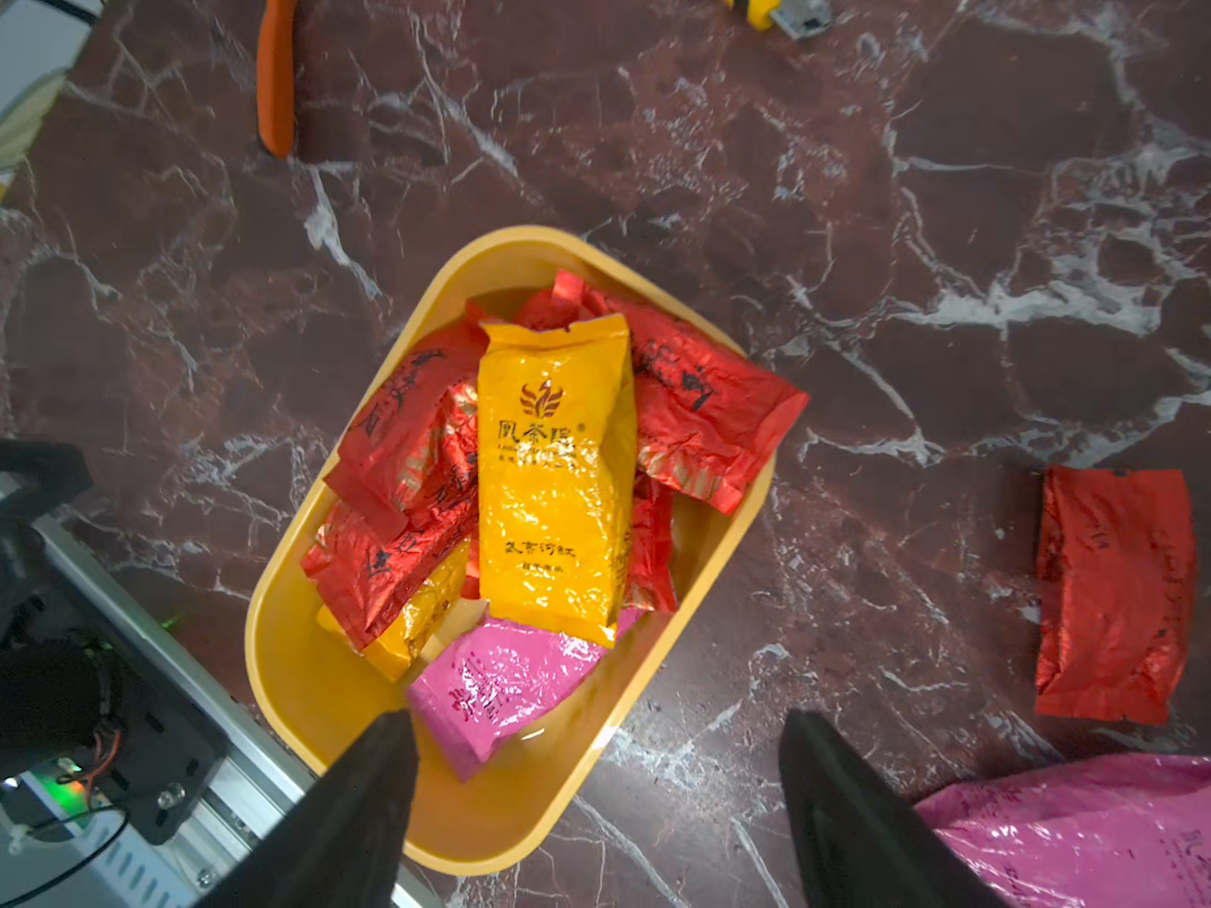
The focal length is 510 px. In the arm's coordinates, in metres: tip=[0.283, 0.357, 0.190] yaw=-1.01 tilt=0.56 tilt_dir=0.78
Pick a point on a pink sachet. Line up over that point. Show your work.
Pink sachet: at (509, 670)
Going straight down, the gripper lands at: (636, 606)
Error right in the image: about -0.063 m
Error up in the image: about -0.037 m
Image right, in the arm's axes = (cos(yaw), sin(yaw)) = (cos(-1.01), sin(-1.01)) = (0.532, -0.847)
Image up, in the arm's axes = (-sin(yaw), cos(yaw)) = (0.847, 0.532)
Move = error right * image right + error up * image up = -0.063 * (0.532, -0.847) + (-0.037) * (0.847, 0.532) = (-0.065, 0.034) m
Goal = tip + move = (0.283, 0.357) + (-0.065, 0.034) = (0.218, 0.391) m
Distance to move = sqrt((-0.065)^2 + 0.034^2) = 0.073 m
Lined up before moving (within 0.02 m)? 0.073 >= 0.02, so no
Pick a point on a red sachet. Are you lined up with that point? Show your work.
Red sachet: at (1115, 559)
Going straight down, the gripper lands at: (636, 606)
Error right in the image: about 0.198 m
Error up in the image: about 0.018 m
Image right, in the arm's axes = (cos(yaw), sin(yaw)) = (cos(-1.01), sin(-1.01)) = (0.532, -0.847)
Image up, in the arm's axes = (-sin(yaw), cos(yaw)) = (0.847, 0.532)
Move = error right * image right + error up * image up = 0.198 * (0.532, -0.847) + 0.018 * (0.847, 0.532) = (0.121, -0.158) m
Goal = tip + move = (0.283, 0.357) + (0.121, -0.158) = (0.404, 0.199) m
Distance to move = sqrt(0.121^2 + (-0.158)^2) = 0.199 m
Lined up (within 0.02 m)? 0.199 >= 0.02, so no
